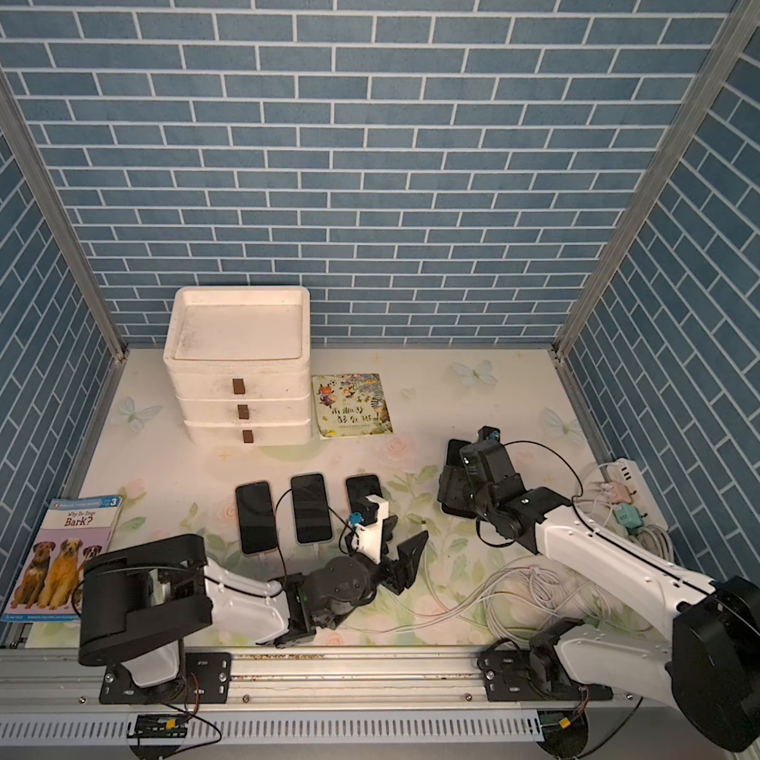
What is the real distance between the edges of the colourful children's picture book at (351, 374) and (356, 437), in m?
0.18
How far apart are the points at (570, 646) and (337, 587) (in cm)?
33.4
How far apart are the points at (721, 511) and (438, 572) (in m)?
0.48
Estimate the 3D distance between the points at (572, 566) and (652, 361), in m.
0.59
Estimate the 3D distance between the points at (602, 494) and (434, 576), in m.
0.39
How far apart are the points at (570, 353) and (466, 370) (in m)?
0.31
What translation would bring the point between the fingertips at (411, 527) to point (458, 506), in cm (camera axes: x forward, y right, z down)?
3.4, 8.6, -2.6
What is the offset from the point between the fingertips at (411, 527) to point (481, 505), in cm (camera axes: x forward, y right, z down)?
-5.3, 9.6, -5.1
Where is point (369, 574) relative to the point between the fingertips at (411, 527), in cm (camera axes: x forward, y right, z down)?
-8.5, -7.8, 4.1
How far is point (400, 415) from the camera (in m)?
1.11
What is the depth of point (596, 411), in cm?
114.1
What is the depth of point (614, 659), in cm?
55.2
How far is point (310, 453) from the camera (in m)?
1.03
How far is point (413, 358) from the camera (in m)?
1.22
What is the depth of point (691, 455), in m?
0.84
